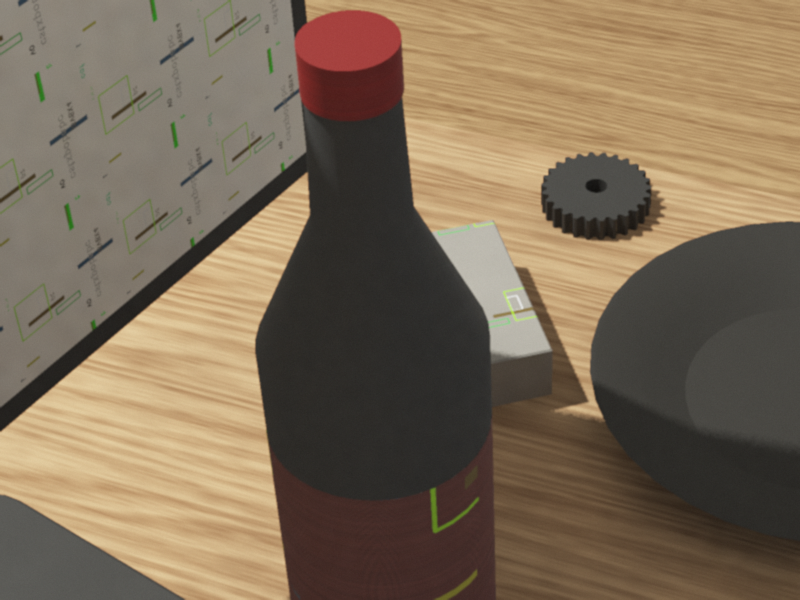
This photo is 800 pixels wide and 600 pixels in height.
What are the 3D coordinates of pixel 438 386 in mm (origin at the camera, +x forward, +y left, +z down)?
(554, -12, 27)

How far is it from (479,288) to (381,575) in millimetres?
250

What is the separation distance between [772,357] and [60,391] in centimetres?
32.8

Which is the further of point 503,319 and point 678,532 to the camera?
point 503,319

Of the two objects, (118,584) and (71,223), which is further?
(118,584)

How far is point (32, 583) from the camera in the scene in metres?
0.737

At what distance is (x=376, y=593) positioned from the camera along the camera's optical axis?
60.8cm

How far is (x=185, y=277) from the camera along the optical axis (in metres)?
0.887

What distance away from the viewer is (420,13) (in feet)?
8.012

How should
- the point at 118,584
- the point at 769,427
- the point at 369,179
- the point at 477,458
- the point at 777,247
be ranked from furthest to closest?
the point at 777,247, the point at 769,427, the point at 118,584, the point at 477,458, the point at 369,179

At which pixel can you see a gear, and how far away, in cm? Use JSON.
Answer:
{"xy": [596, 196], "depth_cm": 89.8}

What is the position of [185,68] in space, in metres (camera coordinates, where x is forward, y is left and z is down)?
(0.648, 0.077, -0.083)

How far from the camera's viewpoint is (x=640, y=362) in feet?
2.657

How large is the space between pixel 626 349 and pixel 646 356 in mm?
10

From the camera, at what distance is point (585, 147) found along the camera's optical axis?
2208 millimetres

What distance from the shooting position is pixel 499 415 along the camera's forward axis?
807mm

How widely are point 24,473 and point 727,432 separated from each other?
31.0cm

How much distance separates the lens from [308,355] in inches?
21.67
